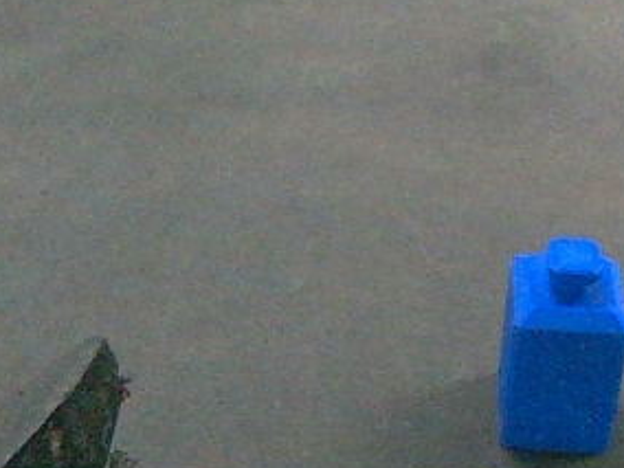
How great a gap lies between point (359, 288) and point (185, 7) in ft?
1.50

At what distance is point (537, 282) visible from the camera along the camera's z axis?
1.141 feet

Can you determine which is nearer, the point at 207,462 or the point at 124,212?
the point at 207,462

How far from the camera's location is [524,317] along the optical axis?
1.099 feet

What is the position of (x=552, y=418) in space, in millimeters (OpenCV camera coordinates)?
(99, 76, 360)

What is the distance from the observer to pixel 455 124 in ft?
2.05

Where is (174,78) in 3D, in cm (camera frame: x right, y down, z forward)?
(-10.5, -12.2, 70.3)

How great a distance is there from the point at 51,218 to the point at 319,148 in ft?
0.57

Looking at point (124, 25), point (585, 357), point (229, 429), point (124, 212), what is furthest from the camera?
point (124, 25)

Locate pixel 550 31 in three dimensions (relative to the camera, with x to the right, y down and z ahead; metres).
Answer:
(0.214, -0.182, 0.773)

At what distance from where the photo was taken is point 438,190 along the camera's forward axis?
550mm

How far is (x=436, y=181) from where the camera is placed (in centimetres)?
55.8

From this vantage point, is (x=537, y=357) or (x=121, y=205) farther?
(x=121, y=205)

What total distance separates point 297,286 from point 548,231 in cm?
14.9

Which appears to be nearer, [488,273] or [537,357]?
[537,357]

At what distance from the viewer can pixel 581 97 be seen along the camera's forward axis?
66.0 cm

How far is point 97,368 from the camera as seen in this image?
0.10m

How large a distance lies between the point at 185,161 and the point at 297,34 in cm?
23.3

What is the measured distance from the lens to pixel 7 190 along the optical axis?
568mm

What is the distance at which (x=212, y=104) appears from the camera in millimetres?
663

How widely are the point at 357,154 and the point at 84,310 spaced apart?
20.9 centimetres

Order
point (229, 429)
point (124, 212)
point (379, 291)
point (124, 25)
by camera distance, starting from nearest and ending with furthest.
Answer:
1. point (229, 429)
2. point (379, 291)
3. point (124, 212)
4. point (124, 25)

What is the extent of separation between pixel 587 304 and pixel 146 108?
0.41 metres
